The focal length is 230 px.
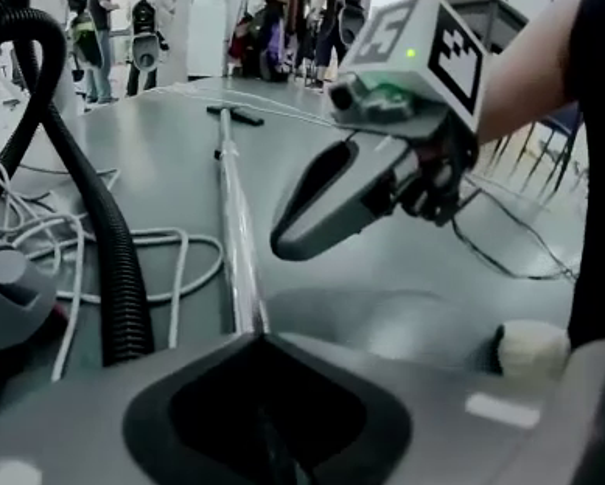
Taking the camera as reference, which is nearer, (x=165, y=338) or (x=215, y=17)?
(x=165, y=338)

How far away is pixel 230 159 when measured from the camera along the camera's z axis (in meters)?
0.40

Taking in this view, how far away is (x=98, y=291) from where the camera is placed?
0.17 meters

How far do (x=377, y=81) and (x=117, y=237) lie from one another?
263 millimetres

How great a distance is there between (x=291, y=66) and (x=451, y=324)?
353.3 centimetres

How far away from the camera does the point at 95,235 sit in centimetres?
18.9

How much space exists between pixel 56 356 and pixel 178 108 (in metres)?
0.92

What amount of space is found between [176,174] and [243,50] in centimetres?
316.2

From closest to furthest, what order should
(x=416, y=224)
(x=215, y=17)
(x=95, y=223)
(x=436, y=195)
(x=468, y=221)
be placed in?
(x=436, y=195), (x=95, y=223), (x=416, y=224), (x=468, y=221), (x=215, y=17)

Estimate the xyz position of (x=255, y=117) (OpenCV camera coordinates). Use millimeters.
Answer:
(-145, -420, 705)

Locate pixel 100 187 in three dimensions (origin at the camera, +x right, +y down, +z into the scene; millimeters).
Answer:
(-262, -69, 230)

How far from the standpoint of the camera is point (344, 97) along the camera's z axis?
0.495 feet

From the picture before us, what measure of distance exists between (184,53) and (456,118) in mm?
3450

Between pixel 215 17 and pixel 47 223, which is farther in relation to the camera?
pixel 215 17

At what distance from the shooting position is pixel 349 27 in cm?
189.2

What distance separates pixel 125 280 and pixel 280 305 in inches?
5.66

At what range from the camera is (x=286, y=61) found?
8.645ft

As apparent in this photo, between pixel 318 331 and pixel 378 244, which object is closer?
pixel 318 331

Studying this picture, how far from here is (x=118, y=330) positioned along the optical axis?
5.10 inches

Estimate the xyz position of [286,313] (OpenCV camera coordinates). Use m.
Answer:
(-0.014, 0.068, 0.223)

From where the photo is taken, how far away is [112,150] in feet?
1.27

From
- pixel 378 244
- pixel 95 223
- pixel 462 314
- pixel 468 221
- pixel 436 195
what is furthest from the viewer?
pixel 468 221

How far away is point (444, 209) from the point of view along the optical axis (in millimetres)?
174
